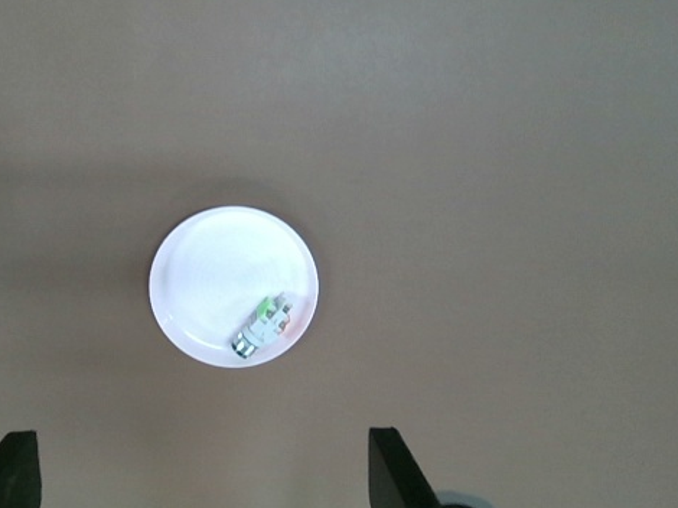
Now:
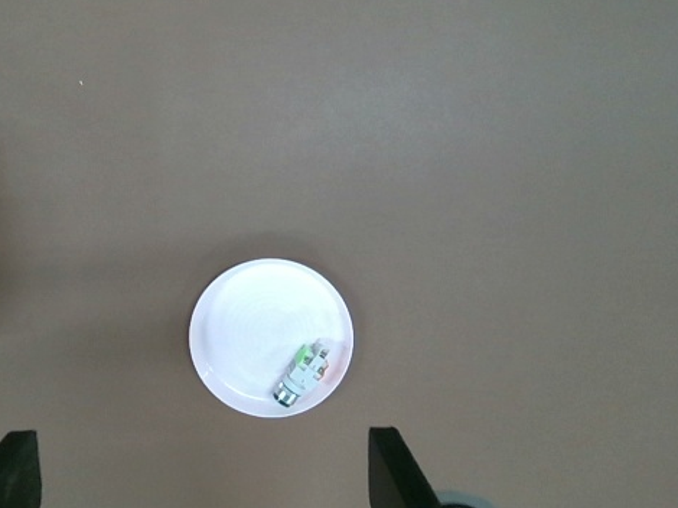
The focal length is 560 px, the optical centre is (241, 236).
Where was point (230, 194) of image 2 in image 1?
[203, 134]
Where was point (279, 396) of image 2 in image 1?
[237, 346]
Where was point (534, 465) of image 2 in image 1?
[479, 428]
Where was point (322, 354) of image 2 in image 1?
[285, 308]
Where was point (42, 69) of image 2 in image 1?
out of view
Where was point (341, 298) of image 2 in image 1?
[309, 253]
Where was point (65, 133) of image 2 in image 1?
[27, 50]
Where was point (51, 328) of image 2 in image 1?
[2, 260]
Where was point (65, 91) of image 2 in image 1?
[29, 2]
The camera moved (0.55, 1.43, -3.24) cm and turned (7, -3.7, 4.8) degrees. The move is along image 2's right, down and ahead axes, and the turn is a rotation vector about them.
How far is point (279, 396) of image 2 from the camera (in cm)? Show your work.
In image 1: (237, 346)
Lens distortion: small
Corrected for the turn = (237, 346) rotated by (-7, 3.7, -4.8) degrees = (286, 418)
Disparity in y = 418 − 396 = 22 px
Pixels from centre = 418 − 236 = 182 px
Depth = (focal length × move down − pixels from centre × move ahead) / disparity = (560 × 1.43 − 182 × (-3.24)) / 22 = (800.8 − (-589.68)) / 22 = 1390.48 / 22 = 63.2 cm
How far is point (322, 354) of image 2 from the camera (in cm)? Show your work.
In image 1: (285, 308)
Lens distortion: small
Corrected for the turn = (285, 308) rotated by (-7, 3.7, -4.8) degrees = (332, 374)
Disparity in y = 374 − 354 = 20 px
Pixels from centre = 374 − 236 = 138 px
Depth = (focal length × move down − pixels from centre × move ahead) / disparity = (560 × 1.43 − 138 × (-3.24)) / 20 = (800.8 − (-447.12)) / 20 = 1247.92 / 20 = 62.4 cm
